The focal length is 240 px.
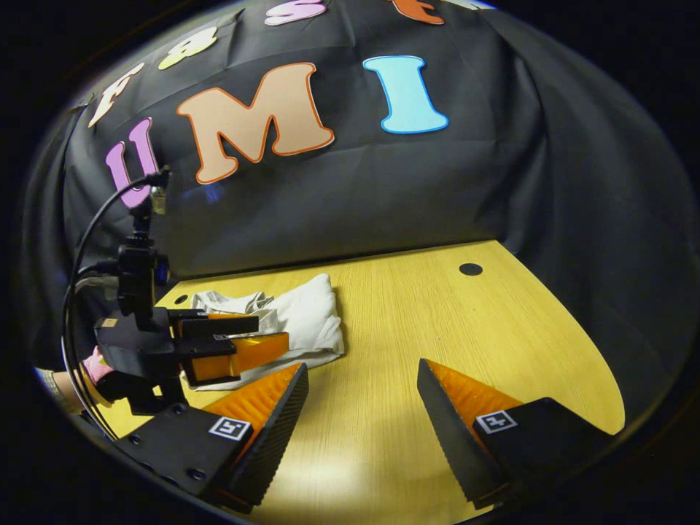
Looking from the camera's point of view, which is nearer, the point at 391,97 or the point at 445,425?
the point at 445,425

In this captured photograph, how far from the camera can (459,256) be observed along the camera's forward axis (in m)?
0.577

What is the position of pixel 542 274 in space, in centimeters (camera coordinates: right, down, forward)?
(59.4, 3.7, 54.0)

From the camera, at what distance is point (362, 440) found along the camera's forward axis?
0.228 m

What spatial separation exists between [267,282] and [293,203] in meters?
0.275

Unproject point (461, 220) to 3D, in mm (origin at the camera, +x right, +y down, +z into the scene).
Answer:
(291, -127, 557)

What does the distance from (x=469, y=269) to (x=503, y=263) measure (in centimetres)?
10.1

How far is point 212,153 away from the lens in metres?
0.461

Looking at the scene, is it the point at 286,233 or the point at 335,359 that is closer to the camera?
the point at 335,359

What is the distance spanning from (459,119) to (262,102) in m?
0.481

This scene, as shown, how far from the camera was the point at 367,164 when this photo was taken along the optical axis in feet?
1.639

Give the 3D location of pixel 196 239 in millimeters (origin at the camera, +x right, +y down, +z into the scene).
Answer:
(-470, -82, 600)

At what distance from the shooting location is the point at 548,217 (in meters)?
0.468

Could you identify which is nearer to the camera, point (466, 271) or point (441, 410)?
point (441, 410)

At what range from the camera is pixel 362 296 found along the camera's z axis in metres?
0.523

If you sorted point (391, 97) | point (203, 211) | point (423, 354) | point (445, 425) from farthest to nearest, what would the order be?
point (203, 211) > point (391, 97) > point (423, 354) > point (445, 425)

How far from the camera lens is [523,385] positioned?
9.05 inches

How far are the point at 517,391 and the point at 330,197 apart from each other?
58.0cm

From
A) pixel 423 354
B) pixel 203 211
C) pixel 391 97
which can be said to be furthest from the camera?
pixel 203 211

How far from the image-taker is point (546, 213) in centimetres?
47.0

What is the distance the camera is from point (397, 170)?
1.641 feet

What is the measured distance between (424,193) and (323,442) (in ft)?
1.957

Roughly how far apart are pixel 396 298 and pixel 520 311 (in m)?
0.269
